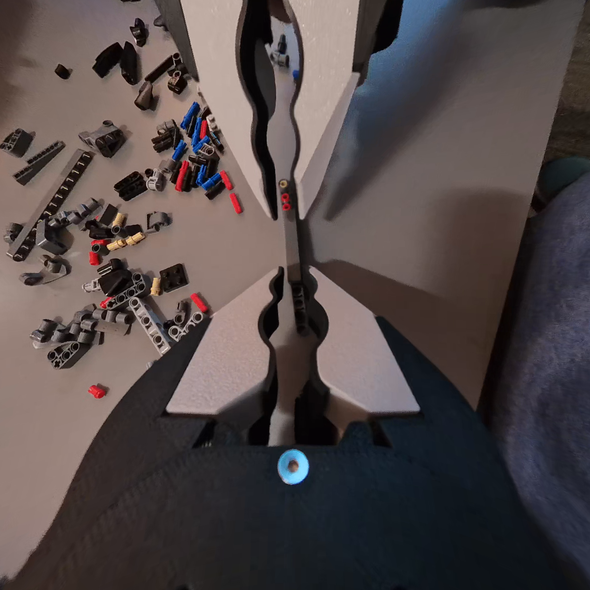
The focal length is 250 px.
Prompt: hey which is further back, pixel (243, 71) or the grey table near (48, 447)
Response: The grey table near (48, 447), I'd say.

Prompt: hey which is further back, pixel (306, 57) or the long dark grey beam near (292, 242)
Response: The long dark grey beam near (292, 242), I'd say.

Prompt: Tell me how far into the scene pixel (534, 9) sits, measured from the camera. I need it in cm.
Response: Looks like 17.3 cm.

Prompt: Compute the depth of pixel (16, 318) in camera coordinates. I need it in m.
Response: About 0.188 m from the camera.

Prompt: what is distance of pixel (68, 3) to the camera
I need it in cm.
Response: I'd estimate 25.0 cm.

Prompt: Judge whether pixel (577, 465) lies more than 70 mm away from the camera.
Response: yes

